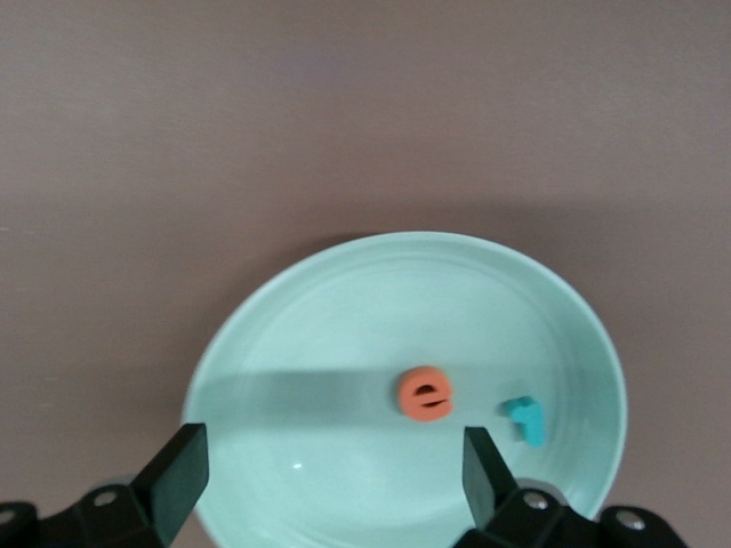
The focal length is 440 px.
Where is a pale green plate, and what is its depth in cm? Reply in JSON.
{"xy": [321, 465], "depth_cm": 22.3}
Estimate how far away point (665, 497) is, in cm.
24.5
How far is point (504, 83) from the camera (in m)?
0.186
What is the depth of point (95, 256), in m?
0.193
